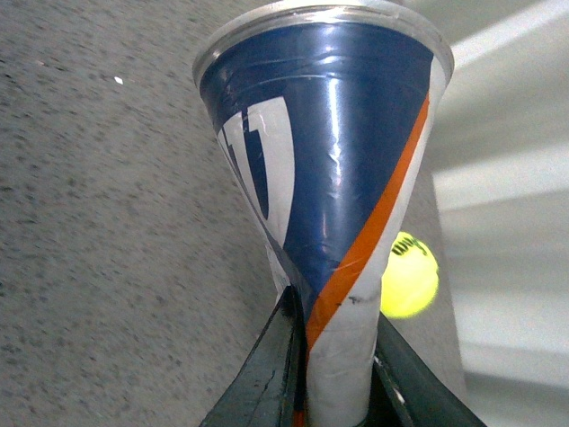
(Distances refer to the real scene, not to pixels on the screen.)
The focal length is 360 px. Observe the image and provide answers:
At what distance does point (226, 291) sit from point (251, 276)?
0.021 meters

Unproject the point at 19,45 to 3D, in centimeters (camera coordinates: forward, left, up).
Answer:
(16.7, 12.4, 7.9)

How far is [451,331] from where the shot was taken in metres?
0.401

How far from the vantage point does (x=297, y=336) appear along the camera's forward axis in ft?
0.248

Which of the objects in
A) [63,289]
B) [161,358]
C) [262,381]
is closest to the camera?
[262,381]

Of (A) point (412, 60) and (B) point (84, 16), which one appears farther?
(B) point (84, 16)

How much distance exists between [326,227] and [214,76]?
0.147ft

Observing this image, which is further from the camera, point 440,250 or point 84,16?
point 440,250

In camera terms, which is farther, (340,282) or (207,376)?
(207,376)

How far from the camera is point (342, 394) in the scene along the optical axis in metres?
0.068

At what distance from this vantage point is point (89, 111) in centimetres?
18.2

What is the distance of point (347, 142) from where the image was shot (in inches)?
2.79

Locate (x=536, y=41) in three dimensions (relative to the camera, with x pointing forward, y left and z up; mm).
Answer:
(337, -237, 162)

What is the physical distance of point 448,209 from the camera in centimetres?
42.4

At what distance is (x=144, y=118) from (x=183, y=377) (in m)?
0.145

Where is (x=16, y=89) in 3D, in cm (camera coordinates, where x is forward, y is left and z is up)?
(16.3, 12.3, 5.7)

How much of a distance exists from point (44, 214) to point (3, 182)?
0.067 feet

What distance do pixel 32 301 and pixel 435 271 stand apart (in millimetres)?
247

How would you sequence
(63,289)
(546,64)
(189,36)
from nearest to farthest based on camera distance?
(63,289)
(189,36)
(546,64)

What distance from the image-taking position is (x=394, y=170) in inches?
2.87

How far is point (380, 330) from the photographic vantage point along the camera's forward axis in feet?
0.254

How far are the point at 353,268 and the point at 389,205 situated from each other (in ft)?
0.049

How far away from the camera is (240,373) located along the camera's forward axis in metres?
0.066
